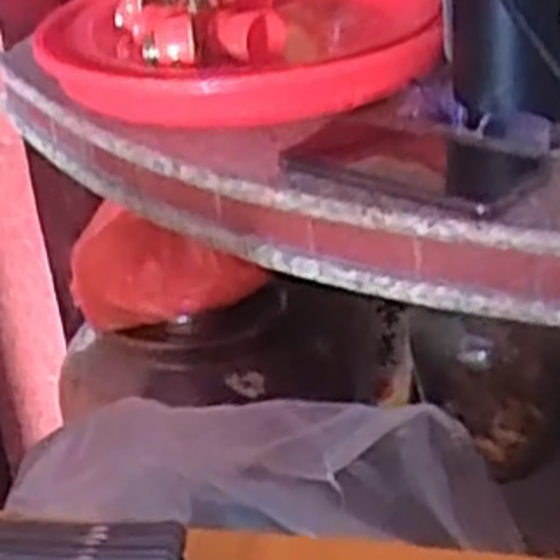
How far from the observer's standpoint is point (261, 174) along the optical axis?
2.560 feet

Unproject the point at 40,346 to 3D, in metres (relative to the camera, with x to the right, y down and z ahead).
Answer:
(-0.269, 0.075, 1.281)

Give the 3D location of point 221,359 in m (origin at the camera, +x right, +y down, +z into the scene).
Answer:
(-0.055, 0.074, 1.080)

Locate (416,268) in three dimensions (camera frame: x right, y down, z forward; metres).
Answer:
(0.084, -0.007, 0.721)

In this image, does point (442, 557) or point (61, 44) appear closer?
point (442, 557)

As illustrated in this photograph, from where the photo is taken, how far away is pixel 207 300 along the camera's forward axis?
1046 millimetres

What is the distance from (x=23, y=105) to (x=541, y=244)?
51.4 cm

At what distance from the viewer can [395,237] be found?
0.714 m

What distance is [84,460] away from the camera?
637mm

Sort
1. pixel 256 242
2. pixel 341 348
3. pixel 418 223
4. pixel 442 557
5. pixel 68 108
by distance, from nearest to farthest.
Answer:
1. pixel 442 557
2. pixel 418 223
3. pixel 256 242
4. pixel 68 108
5. pixel 341 348

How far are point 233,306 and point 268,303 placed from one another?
3.4 centimetres

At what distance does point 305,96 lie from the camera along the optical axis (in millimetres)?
833

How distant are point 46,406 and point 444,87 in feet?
2.348

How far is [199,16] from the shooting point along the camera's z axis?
907mm

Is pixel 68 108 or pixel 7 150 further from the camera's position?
pixel 7 150

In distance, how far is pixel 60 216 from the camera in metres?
1.293

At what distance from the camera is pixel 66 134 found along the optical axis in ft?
3.060

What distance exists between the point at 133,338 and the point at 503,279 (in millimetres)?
449

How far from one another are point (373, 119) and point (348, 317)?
12.22 inches

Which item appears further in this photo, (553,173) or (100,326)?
(100,326)

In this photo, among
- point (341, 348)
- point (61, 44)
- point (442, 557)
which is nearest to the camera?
point (442, 557)

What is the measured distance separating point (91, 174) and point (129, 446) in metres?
0.355

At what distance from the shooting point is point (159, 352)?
1061 millimetres
